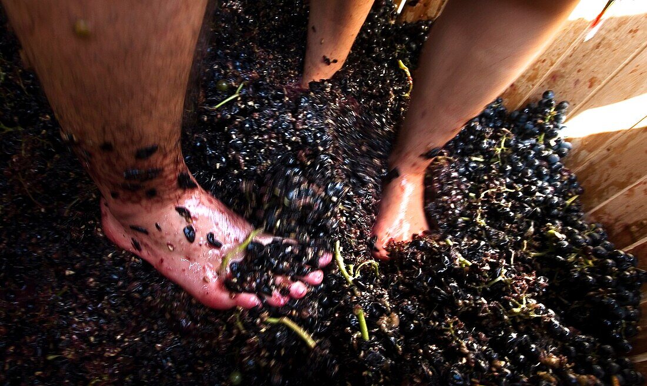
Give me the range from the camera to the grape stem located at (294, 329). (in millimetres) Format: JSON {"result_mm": 420}
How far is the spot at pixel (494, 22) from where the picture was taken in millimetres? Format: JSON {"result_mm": 417}
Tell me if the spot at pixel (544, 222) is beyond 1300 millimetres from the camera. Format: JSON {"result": false}
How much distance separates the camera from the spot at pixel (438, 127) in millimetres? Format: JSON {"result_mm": 494}
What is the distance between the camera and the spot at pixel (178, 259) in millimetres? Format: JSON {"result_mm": 431}
